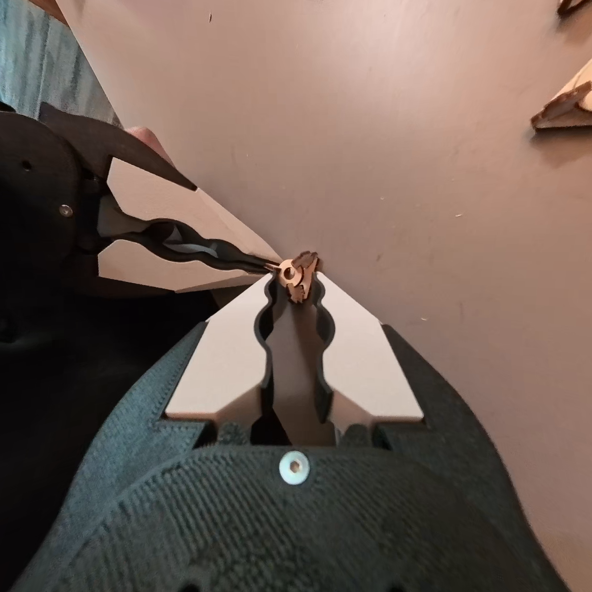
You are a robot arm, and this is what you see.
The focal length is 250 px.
How far would I have to move to get from the spot at pixel (x=355, y=375) to the spot at pixel (x=122, y=571) in a straight line (centimetres)? Digits only.
6.0
What's the depth to the spot at pixel (x=122, y=571) (centimetres)? Digits only.
3.8
Range to the spot at pixel (x=335, y=168) (centimetres)? Digits only.
14.2
what is distance of the spot at pixel (x=265, y=174) to the camera
I need it in centimetres. Digits only.
16.8
Of the spot at pixel (x=46, y=502) and the spot at pixel (x=355, y=375), which lies nearer to the camera?
spot at pixel (x=355, y=375)
Let me know the depth of the spot at pixel (x=198, y=304). I need it in centimetres. Digits only.
21.5
